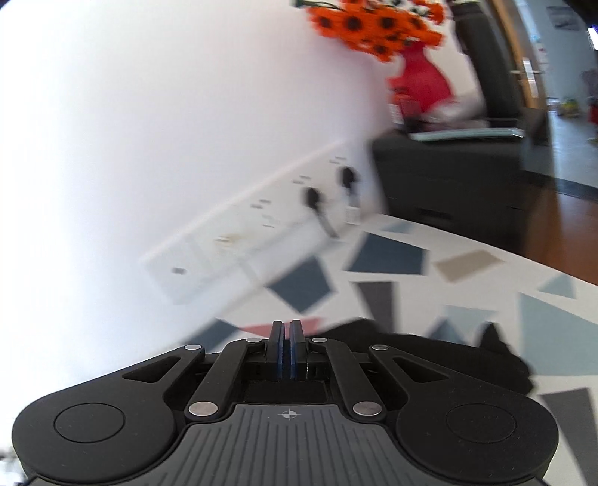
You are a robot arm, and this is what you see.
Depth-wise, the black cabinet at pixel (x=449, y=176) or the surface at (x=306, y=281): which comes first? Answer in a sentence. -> The black cabinet at pixel (x=449, y=176) is closer to the camera.
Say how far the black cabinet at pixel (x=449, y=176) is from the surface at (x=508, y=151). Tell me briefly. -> Just about 10.7 cm.
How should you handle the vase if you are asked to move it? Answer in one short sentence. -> Grip its body gently and keep it upright so it doesn't tip over.
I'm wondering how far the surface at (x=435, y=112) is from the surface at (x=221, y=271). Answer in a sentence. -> They're about 44.3 cm apart.
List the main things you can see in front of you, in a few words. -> Orange flowers, vase, wall sockets, plugs, patterned surface, black item, dark furniture
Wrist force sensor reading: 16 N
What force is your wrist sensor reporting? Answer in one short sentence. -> My wrist sensor is reporting 16 N.
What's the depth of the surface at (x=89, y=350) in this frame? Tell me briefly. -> Around 37.8 cm.
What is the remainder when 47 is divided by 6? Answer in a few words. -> The remainder is 5
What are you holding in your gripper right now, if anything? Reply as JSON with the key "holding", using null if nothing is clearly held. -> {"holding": null}
